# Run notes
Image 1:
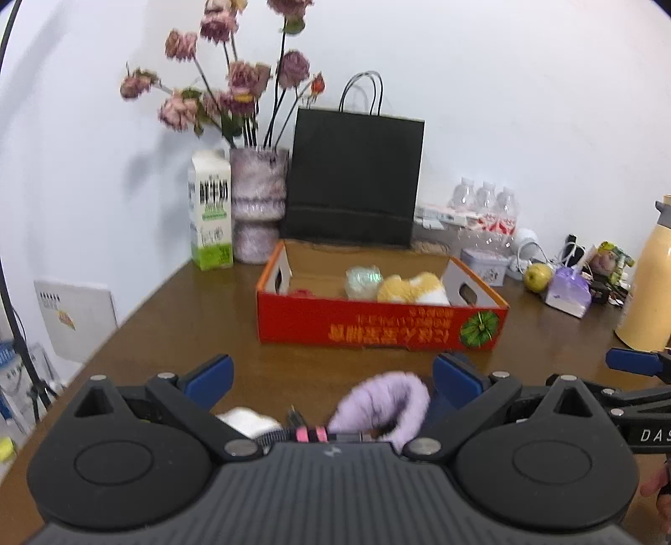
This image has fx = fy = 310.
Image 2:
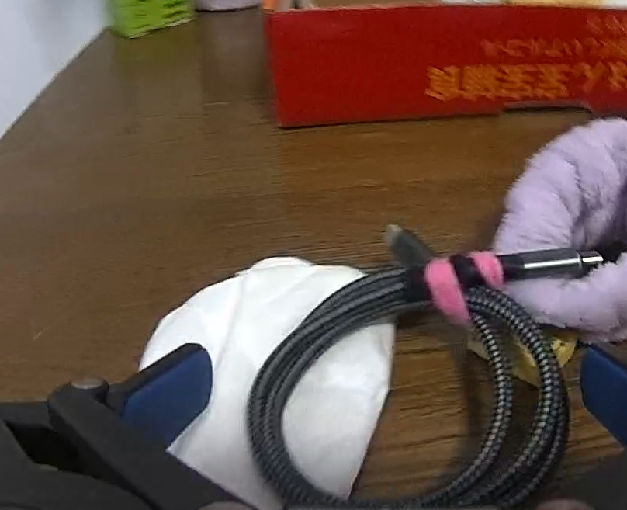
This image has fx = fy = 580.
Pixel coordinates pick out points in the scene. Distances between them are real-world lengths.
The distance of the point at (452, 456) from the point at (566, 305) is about six centimetres.
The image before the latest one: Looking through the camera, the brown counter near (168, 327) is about thirty-nine centimetres away.
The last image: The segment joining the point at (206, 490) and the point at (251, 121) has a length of thirty centimetres.
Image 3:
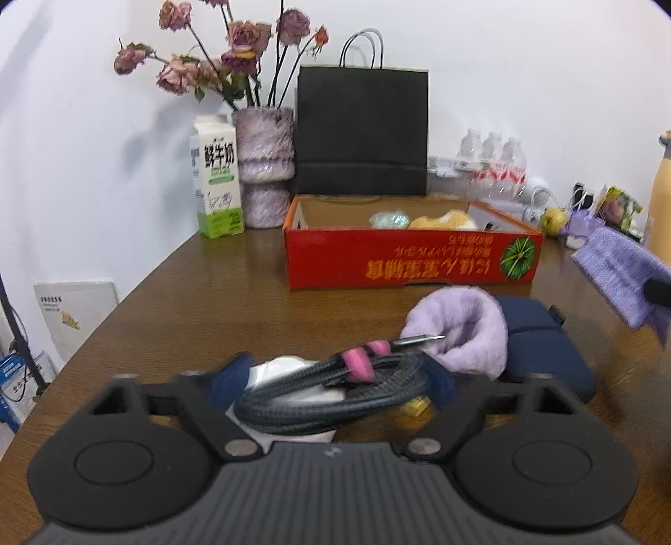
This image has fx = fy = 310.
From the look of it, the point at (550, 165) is sixty-nine centimetres from the camera.
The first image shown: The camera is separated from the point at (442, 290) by forty-four centimetres.
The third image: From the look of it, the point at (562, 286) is thirty-six centimetres from the camera.
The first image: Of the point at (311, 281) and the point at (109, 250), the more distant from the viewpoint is the point at (109, 250).
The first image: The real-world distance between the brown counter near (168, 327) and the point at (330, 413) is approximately twenty-six centimetres.
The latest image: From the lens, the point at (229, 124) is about fifty-two centimetres away.
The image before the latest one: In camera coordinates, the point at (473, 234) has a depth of twenty-five centimetres.
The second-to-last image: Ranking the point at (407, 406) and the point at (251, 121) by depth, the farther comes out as the point at (251, 121).
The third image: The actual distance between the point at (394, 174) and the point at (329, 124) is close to sixteen centimetres.
